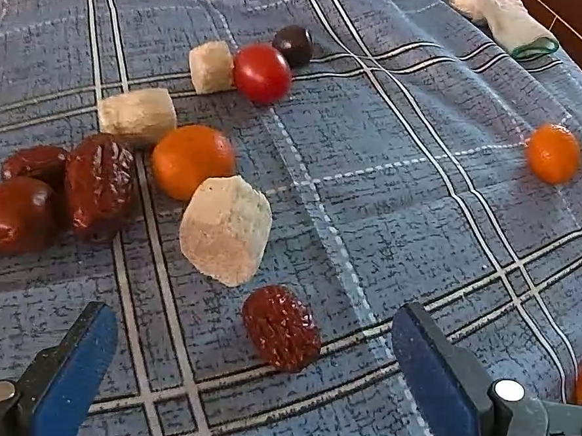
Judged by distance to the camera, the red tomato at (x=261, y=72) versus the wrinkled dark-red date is farther.
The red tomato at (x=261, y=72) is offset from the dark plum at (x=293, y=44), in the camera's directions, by 1.8 centimeters left, 2.7 centimeters down and 3.0 centimeters back.
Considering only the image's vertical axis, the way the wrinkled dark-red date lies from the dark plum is down.
